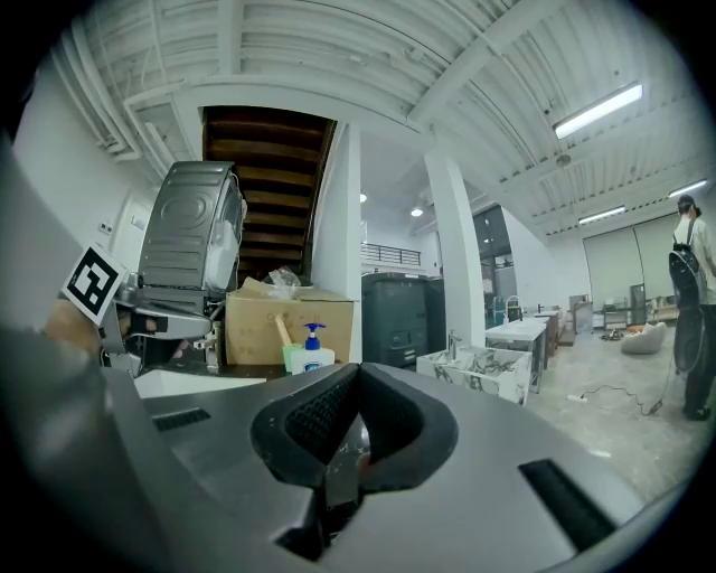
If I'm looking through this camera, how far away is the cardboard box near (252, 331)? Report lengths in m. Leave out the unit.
0.57
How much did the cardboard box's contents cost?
Can't tell from the photo.
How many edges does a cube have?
Twelve edges
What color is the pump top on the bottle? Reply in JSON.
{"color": "blue"}
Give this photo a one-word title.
Workshop
